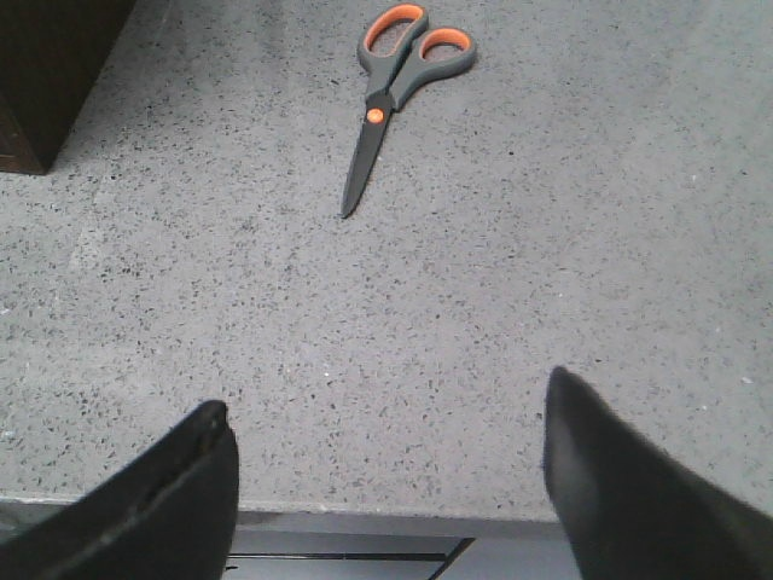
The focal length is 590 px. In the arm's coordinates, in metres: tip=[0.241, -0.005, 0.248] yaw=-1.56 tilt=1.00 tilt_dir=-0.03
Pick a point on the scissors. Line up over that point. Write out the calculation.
Scissors: pixel (401, 71)
Spot straight below the gripper: (377, 579)
Gap right in the picture ≈ 0.016 m
Gap up in the picture ≈ 0.300 m
Picture right, in the arm's axes = (cos(yaw), sin(yaw)) = (cos(-1.56), sin(-1.56)) = (0.011, -1.000)
Picture up, in the arm's axes = (-sin(yaw), cos(yaw)) = (1.000, 0.011)
Move = gap right · picture right + gap up · picture up = 0.016 · (0.011, -1.000) + 0.300 · (1.000, 0.011) = (0.300, -0.013) m
New position = tip + move = (0.241, -0.005) + (0.300, -0.013) = (0.541, -0.018) m
Length of the move = √(0.300² + (-0.013)²) = 0.300 m
Already lined up (within 0.02 m)? 0.300 ≥ 0.02, so no
